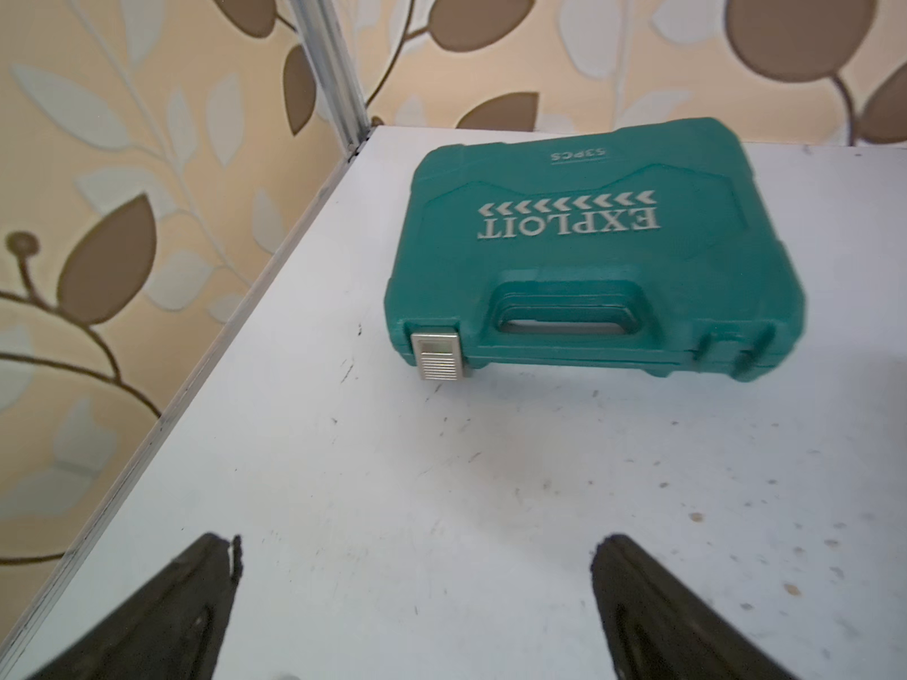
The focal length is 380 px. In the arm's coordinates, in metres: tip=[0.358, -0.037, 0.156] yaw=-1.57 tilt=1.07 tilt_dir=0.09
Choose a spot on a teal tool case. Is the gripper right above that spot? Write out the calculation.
Teal tool case: pixel (590, 265)
Going straight down, the gripper lands at: (460, 587)
Error right in the image: about 0.099 m
Error up in the image: about 0.160 m
Image right, in the arm's axes = (cos(yaw), sin(yaw)) = (cos(-1.57), sin(-1.57)) = (0.001, -1.000)
Image up, in the arm's axes = (-sin(yaw), cos(yaw)) = (1.000, 0.001)
Move = error right * image right + error up * image up = 0.099 * (0.001, -1.000) + 0.160 * (1.000, 0.001) = (0.160, -0.099) m
New position = tip + move = (0.358, -0.037) + (0.160, -0.099) = (0.518, -0.136) m
Distance to move = sqrt(0.160^2 + (-0.099)^2) = 0.188 m
Lined up (within 0.02 m)? 0.188 >= 0.02, so no
